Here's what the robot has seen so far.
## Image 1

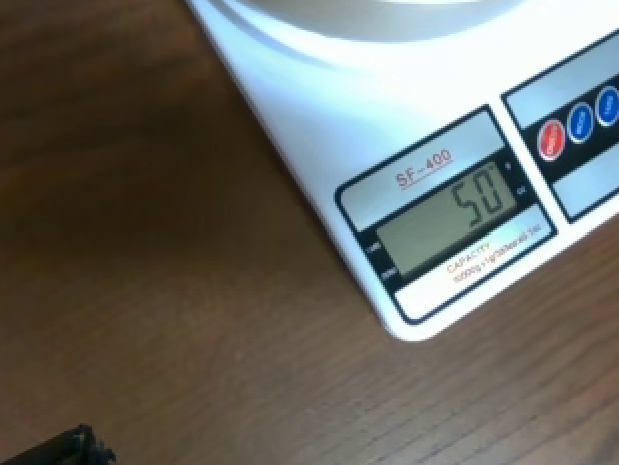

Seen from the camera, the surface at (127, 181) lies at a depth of 9.3 inches.
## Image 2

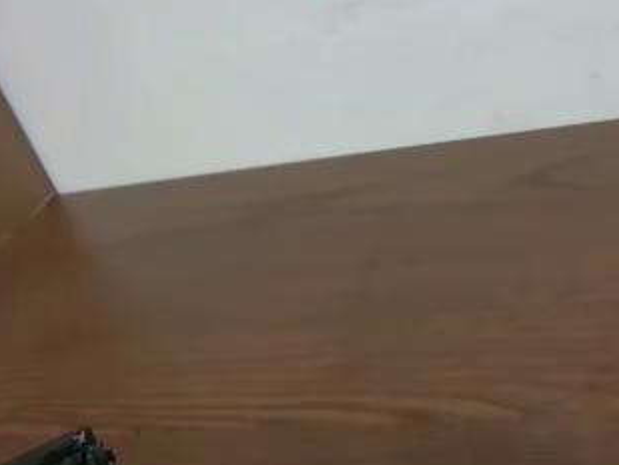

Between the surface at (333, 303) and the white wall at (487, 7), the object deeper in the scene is the white wall at (487, 7).
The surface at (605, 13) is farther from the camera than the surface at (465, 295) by 5.5 inches.
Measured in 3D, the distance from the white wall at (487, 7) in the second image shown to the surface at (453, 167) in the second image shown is 5.5 inches.
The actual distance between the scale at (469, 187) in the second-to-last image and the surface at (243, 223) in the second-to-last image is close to 3.2 inches.
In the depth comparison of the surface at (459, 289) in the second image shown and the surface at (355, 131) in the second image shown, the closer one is the surface at (459, 289) in the second image shown.
